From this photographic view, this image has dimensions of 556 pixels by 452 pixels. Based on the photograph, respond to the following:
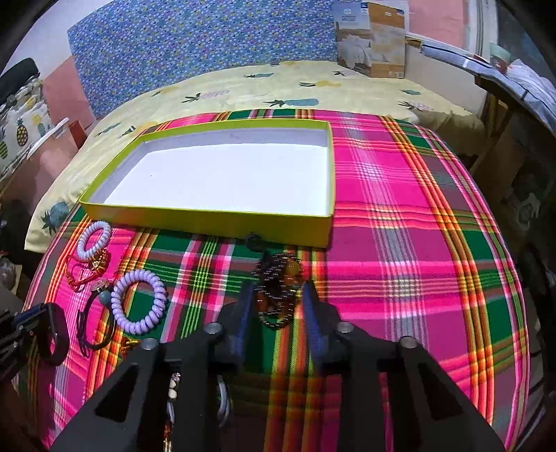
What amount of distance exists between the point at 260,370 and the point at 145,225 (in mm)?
155

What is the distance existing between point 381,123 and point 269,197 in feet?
0.80

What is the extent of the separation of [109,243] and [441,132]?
3.040ft

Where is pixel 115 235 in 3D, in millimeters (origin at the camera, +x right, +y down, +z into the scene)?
(-166, 3, 174)

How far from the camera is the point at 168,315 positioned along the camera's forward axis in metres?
0.13

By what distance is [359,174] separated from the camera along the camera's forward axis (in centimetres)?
20.1

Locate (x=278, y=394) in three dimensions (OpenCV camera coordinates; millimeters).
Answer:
(1, 89, 94)

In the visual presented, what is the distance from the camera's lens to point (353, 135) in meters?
0.26

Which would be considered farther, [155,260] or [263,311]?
[155,260]

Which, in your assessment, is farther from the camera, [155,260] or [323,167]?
[323,167]

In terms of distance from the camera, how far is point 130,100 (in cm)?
91.5

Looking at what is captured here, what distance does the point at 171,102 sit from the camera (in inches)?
28.59

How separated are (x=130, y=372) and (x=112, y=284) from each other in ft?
0.40

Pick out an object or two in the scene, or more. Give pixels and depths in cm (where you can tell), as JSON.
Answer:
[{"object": "beaded bracelet", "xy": [278, 288]}, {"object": "yellow tray", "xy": [208, 217], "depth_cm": 14.3}]

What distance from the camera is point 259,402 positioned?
92mm

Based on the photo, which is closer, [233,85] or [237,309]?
[237,309]

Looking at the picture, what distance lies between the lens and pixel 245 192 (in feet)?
0.64

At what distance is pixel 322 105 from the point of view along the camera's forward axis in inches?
20.86
